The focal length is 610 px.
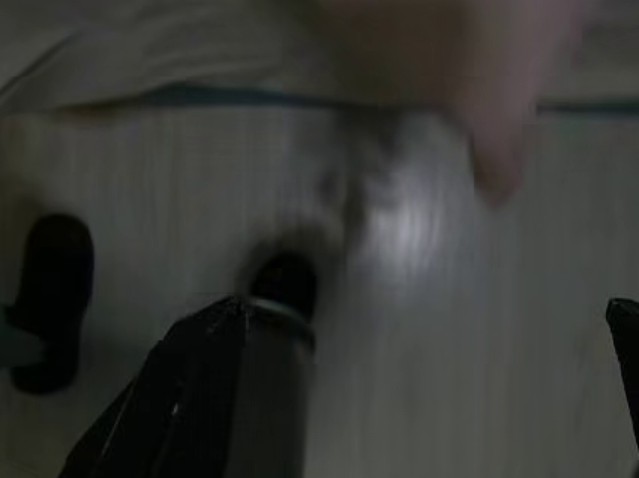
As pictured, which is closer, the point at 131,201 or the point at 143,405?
the point at 143,405

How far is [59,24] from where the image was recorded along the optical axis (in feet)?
1.004

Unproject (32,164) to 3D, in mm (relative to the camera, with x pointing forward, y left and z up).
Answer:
(652, 292, 77)

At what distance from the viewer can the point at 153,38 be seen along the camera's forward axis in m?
0.320

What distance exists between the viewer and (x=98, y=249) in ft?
2.160

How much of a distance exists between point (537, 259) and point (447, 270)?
9.6cm

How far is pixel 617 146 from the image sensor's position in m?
0.606

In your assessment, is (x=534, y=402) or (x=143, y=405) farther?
(x=534, y=402)

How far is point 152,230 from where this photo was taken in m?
0.652

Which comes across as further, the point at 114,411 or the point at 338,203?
the point at 338,203

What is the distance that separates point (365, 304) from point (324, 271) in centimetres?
5.6

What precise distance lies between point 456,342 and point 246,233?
0.826ft

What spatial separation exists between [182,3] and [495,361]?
49.9 centimetres

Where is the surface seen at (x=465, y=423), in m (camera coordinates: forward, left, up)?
(0.651, -0.160, -0.201)

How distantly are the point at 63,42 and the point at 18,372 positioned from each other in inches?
16.39

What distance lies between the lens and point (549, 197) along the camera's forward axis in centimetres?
62.0

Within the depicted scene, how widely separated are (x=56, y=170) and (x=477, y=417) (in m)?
0.515

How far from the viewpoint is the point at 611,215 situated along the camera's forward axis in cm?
61.4

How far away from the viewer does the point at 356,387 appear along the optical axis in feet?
2.156

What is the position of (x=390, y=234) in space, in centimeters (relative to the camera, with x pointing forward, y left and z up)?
(63.8, -7.6, 0.5)

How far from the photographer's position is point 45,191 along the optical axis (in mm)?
655
